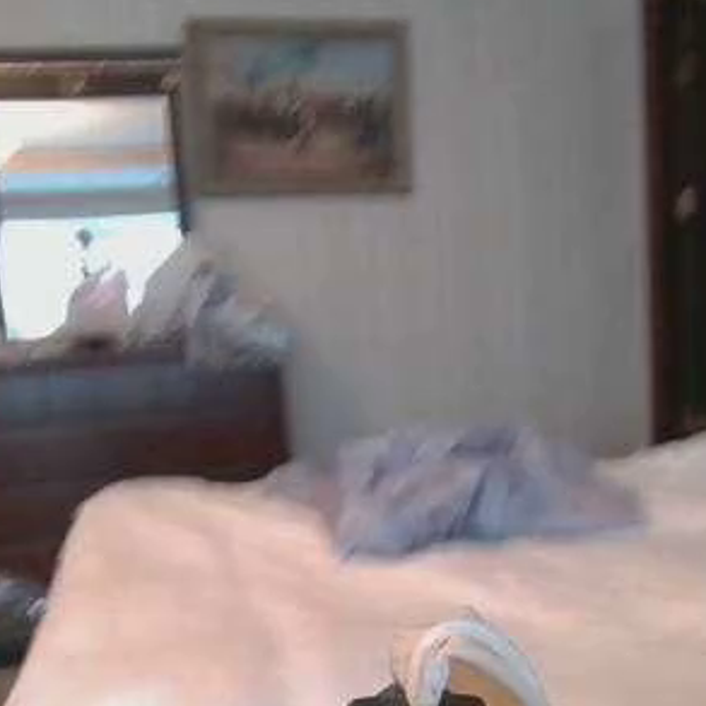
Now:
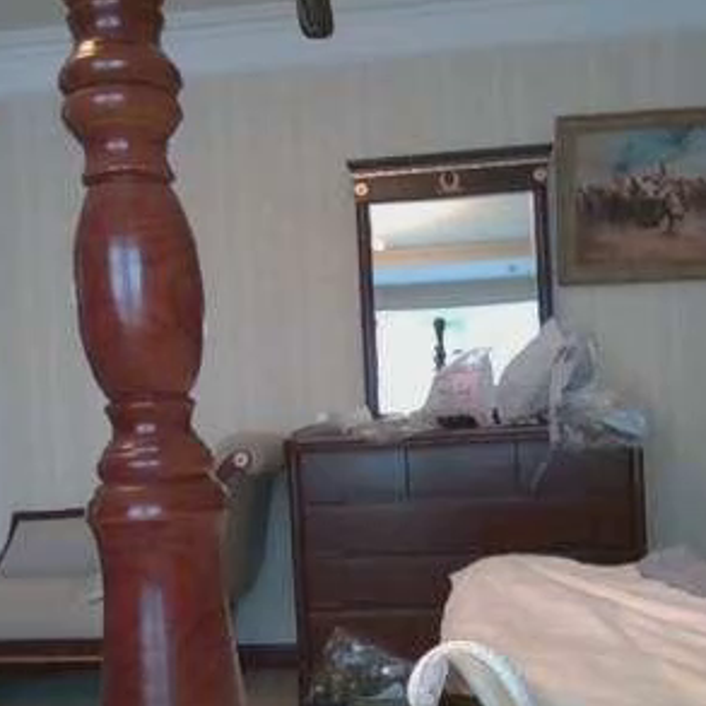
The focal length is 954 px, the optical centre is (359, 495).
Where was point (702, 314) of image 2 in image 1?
[337, 230]
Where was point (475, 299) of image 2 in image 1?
[109, 210]
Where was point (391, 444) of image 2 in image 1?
[23, 369]
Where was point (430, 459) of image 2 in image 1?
[66, 383]
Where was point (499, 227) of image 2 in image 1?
[132, 133]
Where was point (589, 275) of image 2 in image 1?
[226, 188]
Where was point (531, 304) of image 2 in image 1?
[169, 216]
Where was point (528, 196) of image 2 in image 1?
[160, 102]
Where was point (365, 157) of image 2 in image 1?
out of view
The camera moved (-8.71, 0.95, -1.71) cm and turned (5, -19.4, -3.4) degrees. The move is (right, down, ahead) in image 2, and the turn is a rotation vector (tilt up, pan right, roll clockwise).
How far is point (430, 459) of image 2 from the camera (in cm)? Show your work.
Same point in image 1: (66, 383)
Lens distortion: small
Corrected for the turn = (66, 383) rotated by (-5, 19.4, 3.4) degrees = (403, 463)
Disparity in x = 403 - 430 = -27 px
Pixels from centre = 403 - 359 = 44 px
Depth = (focal length · move right - pixels from centre · move ahead) / disparity = (954 · (-8.71) - 44 · (-1.71)) / (-27) = (-8309.34 - (-75.24)) / (-27) = -8234.1 / (-27) = 305.0 cm
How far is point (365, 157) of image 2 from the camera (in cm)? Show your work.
Same point in image 1: out of view, so can't triangulate
Depth by eye ≈ 350.9 cm
